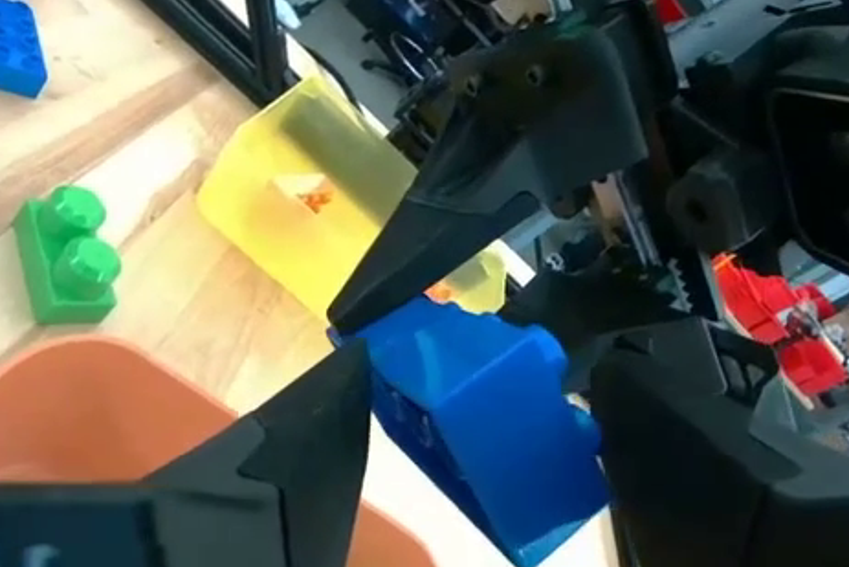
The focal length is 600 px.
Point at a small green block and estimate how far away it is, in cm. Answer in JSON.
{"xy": [70, 259], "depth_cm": 27.6}
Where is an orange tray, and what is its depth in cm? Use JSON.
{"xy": [81, 415], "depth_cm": 23.1}
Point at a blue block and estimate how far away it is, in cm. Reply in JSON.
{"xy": [8, 70], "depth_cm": 33.8}
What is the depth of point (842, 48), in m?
0.127
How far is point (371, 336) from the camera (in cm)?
11.8
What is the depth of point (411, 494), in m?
0.388
